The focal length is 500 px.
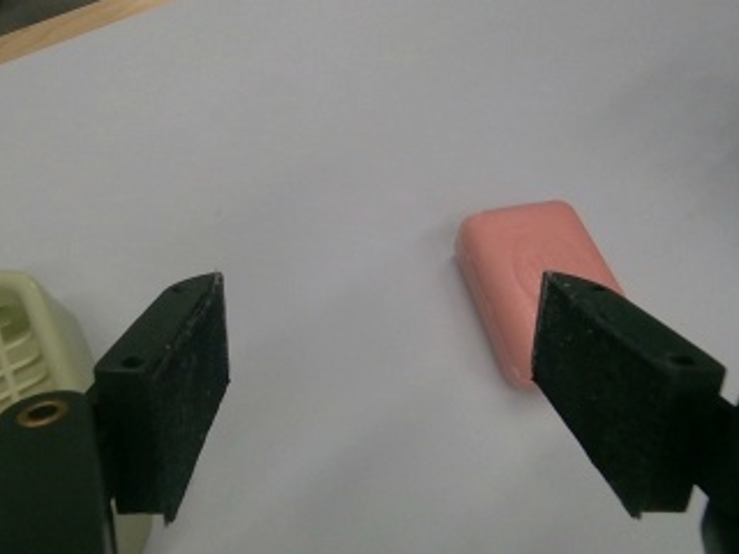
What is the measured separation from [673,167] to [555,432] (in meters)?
0.17

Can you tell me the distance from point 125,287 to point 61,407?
0.17 meters

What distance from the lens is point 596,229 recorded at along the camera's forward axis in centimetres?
25.5

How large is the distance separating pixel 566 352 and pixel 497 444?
11.4 cm

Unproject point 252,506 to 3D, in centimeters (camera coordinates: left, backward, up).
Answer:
(4.2, -17.7, -8.3)

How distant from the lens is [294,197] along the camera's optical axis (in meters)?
0.26

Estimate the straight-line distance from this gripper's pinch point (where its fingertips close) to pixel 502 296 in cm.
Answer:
10.2

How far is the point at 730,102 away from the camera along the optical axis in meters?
0.31

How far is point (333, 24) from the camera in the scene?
0.34m

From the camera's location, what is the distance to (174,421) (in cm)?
7.2

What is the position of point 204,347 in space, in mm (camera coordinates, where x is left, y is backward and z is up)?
(29, -86, -12)

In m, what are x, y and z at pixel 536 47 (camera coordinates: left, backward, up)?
(-0.108, -0.335, 0.150)

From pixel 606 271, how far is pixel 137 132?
0.822ft

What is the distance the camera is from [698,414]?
0.229 ft

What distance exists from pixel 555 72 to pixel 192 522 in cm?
31.7

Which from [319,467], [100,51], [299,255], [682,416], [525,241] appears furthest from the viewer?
[100,51]

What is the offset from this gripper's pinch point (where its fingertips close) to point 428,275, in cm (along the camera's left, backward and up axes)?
(-2.6, -12.1, 0.8)

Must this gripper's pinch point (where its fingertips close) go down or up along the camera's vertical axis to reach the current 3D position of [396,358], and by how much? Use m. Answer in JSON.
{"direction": "down", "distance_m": 0.027}

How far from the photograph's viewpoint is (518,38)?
341mm

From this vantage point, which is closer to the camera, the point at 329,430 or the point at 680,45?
the point at 329,430

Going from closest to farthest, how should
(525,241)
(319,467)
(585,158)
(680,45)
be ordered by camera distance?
1. (319,467)
2. (525,241)
3. (585,158)
4. (680,45)

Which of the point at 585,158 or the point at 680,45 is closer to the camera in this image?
the point at 585,158

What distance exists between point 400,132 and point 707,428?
240mm

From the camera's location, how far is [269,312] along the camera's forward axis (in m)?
0.22

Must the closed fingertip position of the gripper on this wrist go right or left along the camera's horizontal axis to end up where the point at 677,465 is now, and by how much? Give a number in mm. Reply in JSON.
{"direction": "right", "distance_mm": 42}

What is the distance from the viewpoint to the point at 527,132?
29.0cm

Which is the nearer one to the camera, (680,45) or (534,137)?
(534,137)
